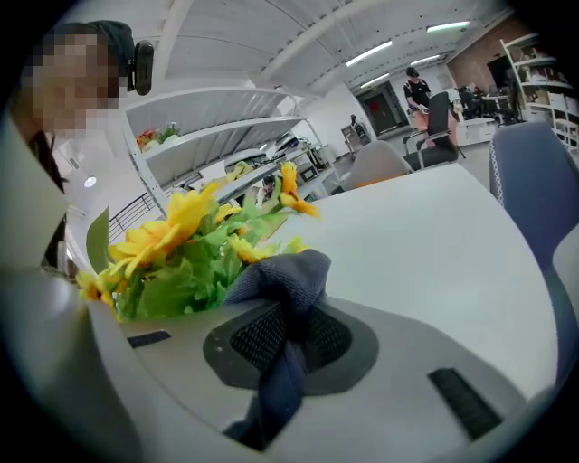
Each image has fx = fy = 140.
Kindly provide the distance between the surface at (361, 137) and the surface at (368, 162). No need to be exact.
4.0 m
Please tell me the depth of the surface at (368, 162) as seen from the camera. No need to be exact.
0.8 m
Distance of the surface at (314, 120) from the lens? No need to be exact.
4.4 m
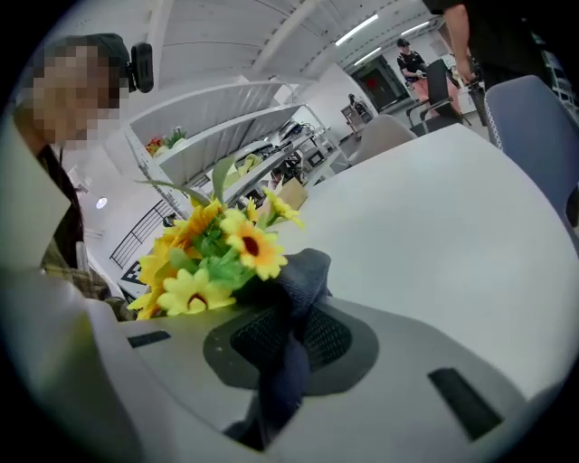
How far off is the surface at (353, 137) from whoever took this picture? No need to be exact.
4.4 m
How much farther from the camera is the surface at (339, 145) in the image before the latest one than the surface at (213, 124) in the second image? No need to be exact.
3.4 m
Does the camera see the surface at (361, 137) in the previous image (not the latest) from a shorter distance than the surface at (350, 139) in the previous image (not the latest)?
Yes
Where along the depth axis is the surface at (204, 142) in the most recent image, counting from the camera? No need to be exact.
0.8 m
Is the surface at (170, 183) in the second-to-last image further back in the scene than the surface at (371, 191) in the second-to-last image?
Yes
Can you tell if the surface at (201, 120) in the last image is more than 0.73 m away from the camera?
Yes
